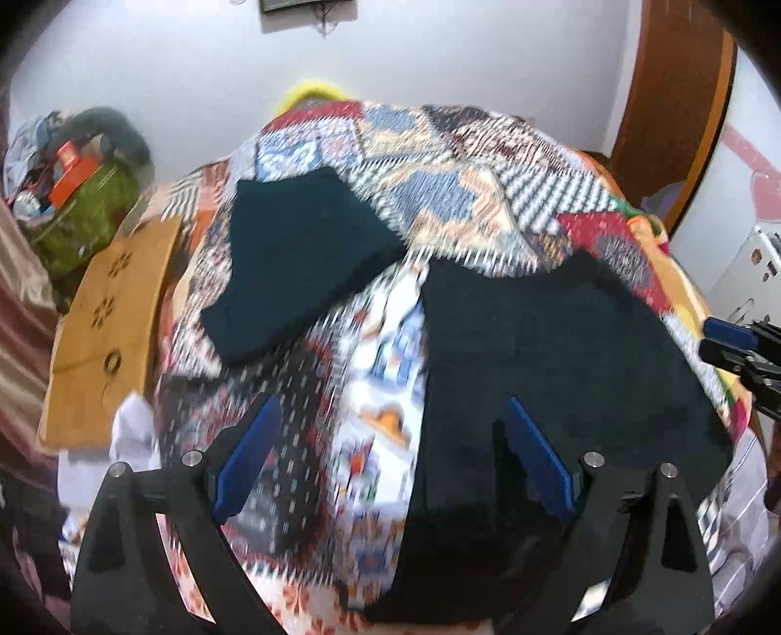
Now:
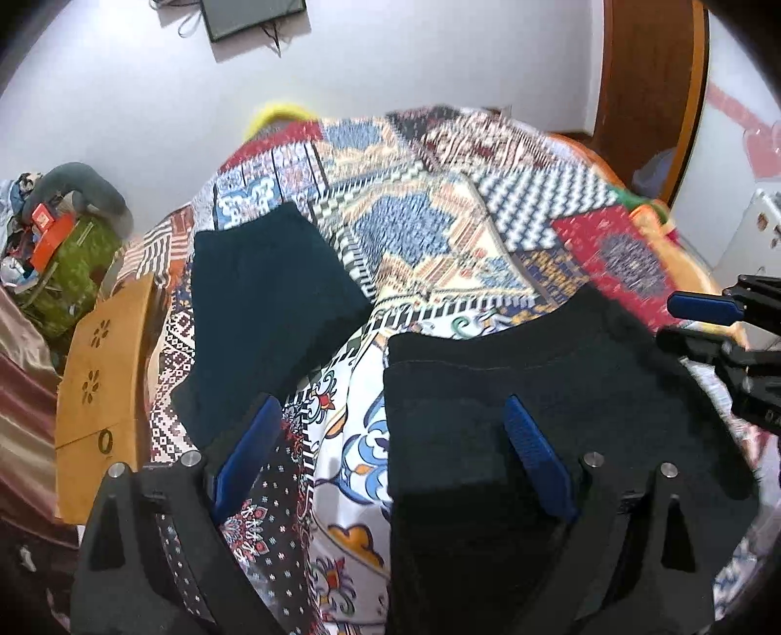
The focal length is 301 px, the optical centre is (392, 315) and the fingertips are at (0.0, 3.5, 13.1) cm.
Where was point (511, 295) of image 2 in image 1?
[519, 258]
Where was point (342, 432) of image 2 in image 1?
[376, 338]
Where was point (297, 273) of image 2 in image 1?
[337, 222]
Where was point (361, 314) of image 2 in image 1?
[396, 254]
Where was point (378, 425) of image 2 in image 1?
[410, 330]
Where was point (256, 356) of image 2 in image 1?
[295, 283]
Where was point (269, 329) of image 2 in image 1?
[309, 262]
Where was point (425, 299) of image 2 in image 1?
[452, 248]
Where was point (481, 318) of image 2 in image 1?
[494, 270]
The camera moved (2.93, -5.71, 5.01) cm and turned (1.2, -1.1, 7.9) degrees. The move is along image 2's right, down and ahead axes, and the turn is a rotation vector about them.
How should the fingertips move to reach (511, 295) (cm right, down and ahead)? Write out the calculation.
In image 1: (519, 258)
Lens distortion: too large to triangulate
Estimated depth ≈ 26.0 cm
Right of the camera ≈ 10.9 cm
Down from the camera ≈ -1.8 cm
Offset = (right, down, depth) − fingertips = (10.9, -1.8, 26.0) − (0.0, 3.5, 13.1) = (10.9, -5.3, 12.9) cm
Would closing now pinch that exact spot? no
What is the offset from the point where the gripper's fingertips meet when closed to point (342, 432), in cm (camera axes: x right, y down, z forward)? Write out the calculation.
In image 1: (376, 338)
Lens distortion: too large to triangulate
Estimated depth ≈ 19.3 cm
Right of the camera ≈ -3.4 cm
Down from the camera ≈ 8.0 cm
Offset = (right, down, depth) − fingertips = (-3.4, 8.0, 19.3) − (0.0, 3.5, 13.1) = (-3.4, 4.5, 6.2) cm
Would closing now pinch that exact spot? no
